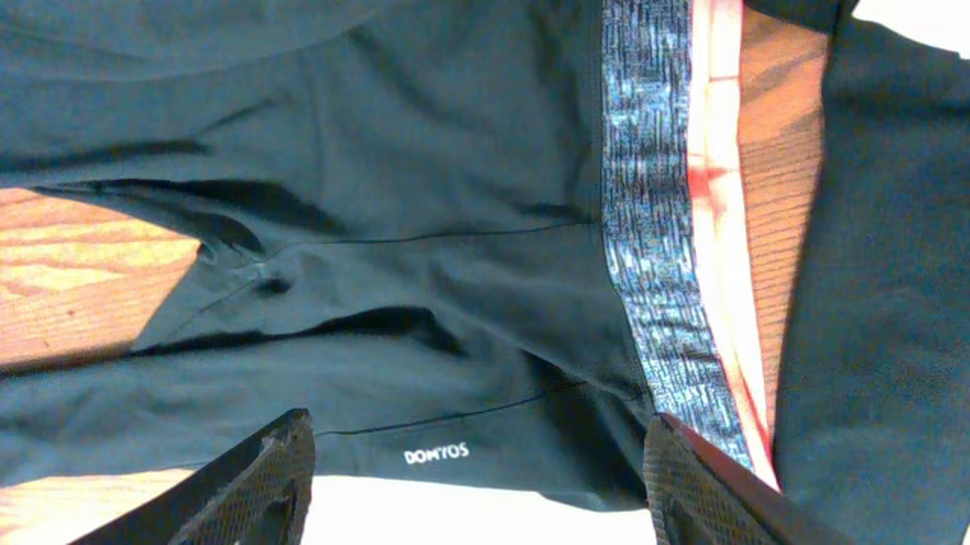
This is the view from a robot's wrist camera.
Please say if the black cloth near column 873, row 391 is on the left or right of the tool.
right
Report the distance the small white logo near column 452, row 451 lies ahead of the fingertips along the gripper's heading. (Unit: millimeters) Digits only.
136
Lateral offset direction of the small white logo near column 452, row 451 relative to the TCP: left or right?
left
